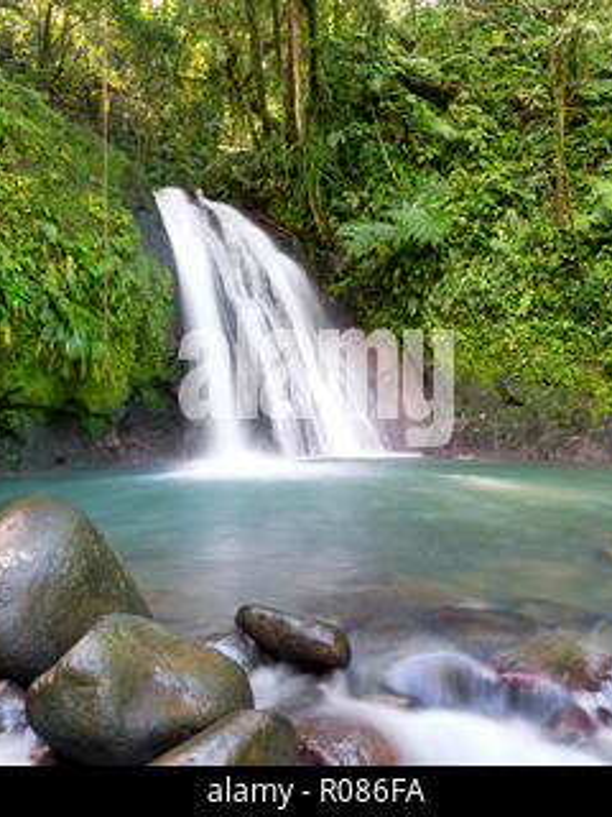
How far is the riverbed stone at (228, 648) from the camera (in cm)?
270.1
